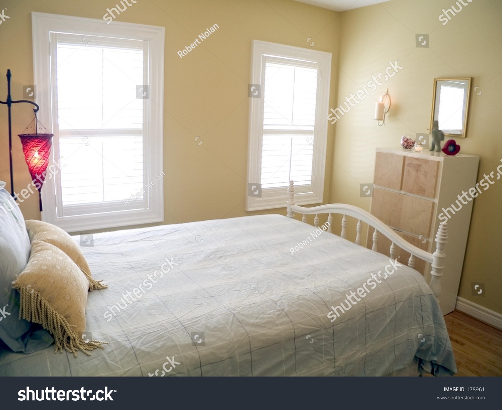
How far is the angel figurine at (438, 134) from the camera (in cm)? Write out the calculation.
Edges: (437, 120), (435, 151)
Real size ≈ 24.5 cm
Size in the image = √((437 - 435)² + (151 - 120)²) = 31 px
Focal length ≈ 420 px
Distance = focal length × real size / size in the image = 420 × 24.5 / 31 = 331.9 cm
